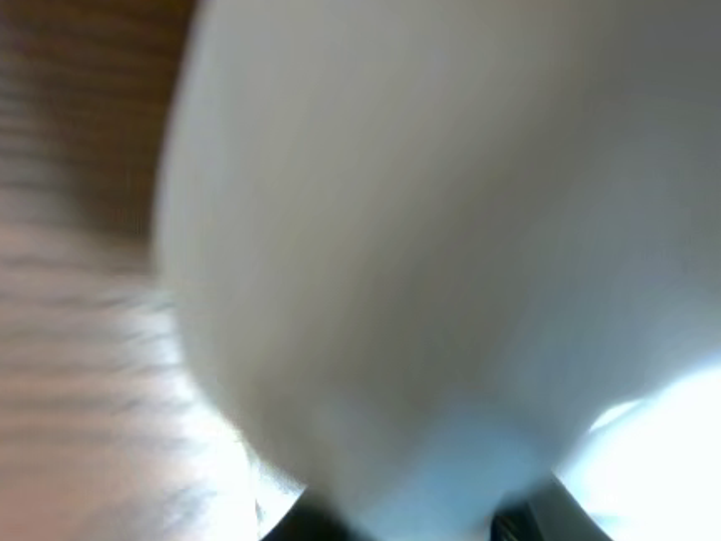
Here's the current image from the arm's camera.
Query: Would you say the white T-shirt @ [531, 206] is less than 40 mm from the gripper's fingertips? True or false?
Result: False.
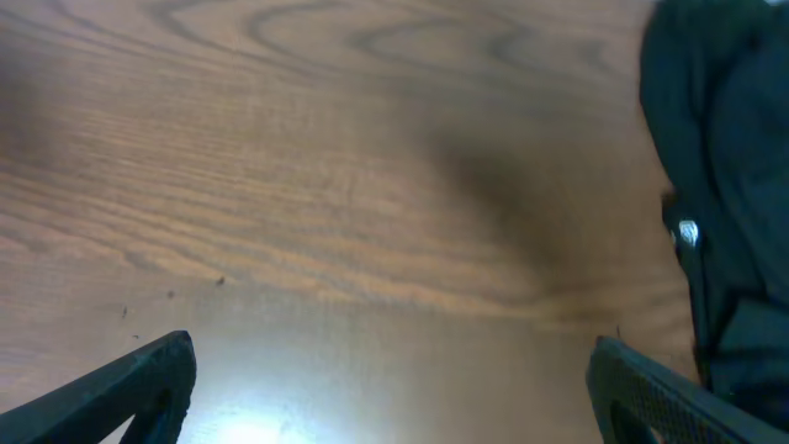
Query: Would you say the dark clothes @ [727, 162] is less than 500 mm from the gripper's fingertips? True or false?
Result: True.
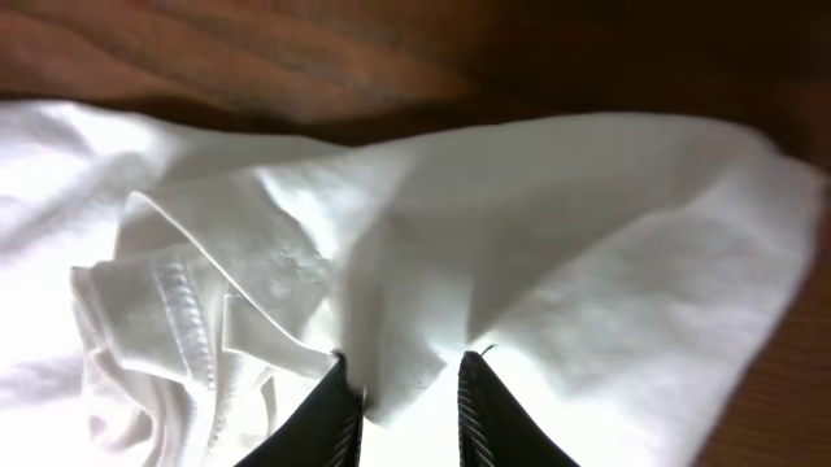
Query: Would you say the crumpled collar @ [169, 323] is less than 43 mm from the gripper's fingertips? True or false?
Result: False.
